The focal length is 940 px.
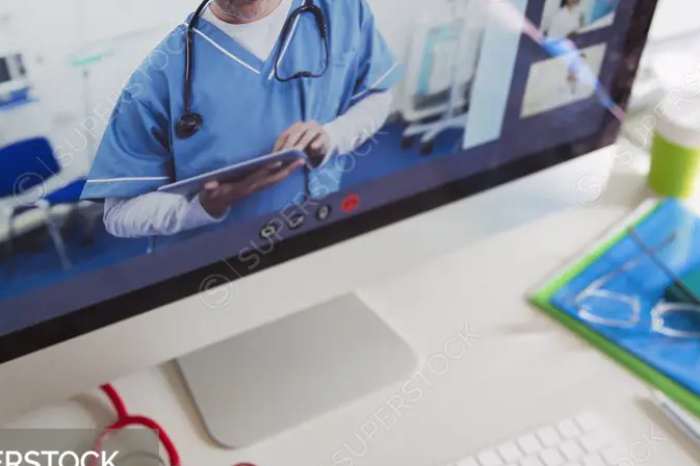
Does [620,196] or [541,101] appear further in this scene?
[620,196]

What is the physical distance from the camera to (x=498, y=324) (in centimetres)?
83

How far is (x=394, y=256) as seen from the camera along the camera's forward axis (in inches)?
29.1

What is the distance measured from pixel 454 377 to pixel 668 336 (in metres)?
0.19

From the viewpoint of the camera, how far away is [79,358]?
0.62 meters

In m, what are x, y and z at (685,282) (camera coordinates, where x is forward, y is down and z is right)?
(0.84, 0.04, 0.30)

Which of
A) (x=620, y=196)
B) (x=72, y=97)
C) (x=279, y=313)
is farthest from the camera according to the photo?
(x=620, y=196)

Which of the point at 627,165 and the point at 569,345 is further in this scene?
the point at 627,165

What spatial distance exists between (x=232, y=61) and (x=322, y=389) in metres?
0.30

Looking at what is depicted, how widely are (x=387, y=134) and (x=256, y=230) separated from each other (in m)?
0.11

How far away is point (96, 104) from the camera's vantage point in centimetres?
54

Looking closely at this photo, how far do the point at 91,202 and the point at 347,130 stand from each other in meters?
0.18

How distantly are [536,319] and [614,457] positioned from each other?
16 cm

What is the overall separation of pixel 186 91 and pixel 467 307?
14.7 inches

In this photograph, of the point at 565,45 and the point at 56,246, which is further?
the point at 565,45

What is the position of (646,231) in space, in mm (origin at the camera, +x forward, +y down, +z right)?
(918, -2, 292)

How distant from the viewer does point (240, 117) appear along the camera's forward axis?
0.59 m

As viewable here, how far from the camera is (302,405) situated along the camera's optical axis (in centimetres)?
74

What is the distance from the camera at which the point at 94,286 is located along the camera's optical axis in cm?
60

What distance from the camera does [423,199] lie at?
721mm

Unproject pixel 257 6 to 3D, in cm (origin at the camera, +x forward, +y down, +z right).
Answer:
(56, -13, -5)

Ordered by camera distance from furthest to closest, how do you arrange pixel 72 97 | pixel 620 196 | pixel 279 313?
pixel 620 196, pixel 279 313, pixel 72 97

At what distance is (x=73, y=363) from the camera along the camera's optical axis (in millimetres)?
623
